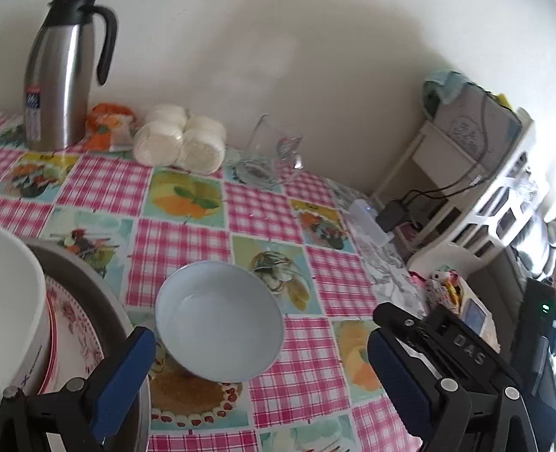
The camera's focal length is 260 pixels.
<question>Tell me the distance from the viewpoint to the blue bowl @ (x=218, y=319). A rough figure will do.</question>
<answer>About 23 cm.</answer>
<question>Camera-wise, the tray @ (x=107, y=317) or the spot at pixel (x=277, y=374), which is closer?</question>
<answer>The tray @ (x=107, y=317).</answer>
<question>What's the additional depth of the spot at pixel (x=132, y=208) compared with the plate @ (x=75, y=338)? A rough figure will do.</question>
<answer>About 16 cm.</answer>
<question>Compare the depth of the spot at pixel (x=369, y=65) and the spot at pixel (x=96, y=201). Which is farther?</question>
<answer>The spot at pixel (x=369, y=65).</answer>
<question>Do you think the spot at pixel (x=275, y=103) or the spot at pixel (x=85, y=276) is closer to the camera?</question>
<answer>The spot at pixel (x=85, y=276).</answer>
